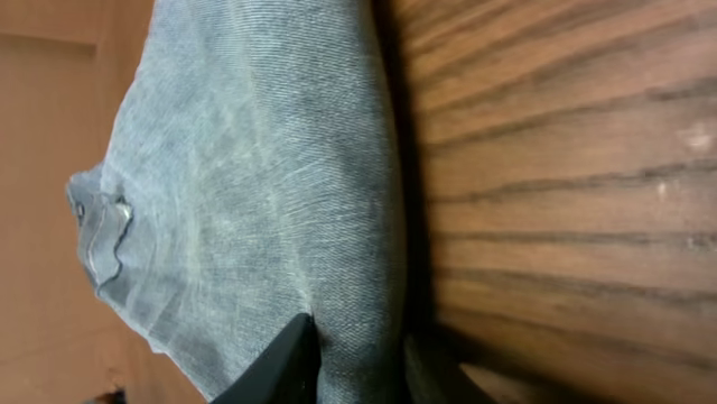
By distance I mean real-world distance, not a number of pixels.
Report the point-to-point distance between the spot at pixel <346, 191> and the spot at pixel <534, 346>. approximately 5.2 cm
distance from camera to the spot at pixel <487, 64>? approximately 7.2 cm
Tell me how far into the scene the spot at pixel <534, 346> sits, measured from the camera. approximately 6.9 cm
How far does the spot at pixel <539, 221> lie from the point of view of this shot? approximately 6.6 cm
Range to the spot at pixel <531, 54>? approximately 6.5 cm
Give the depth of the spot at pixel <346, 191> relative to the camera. approximately 9.1 cm
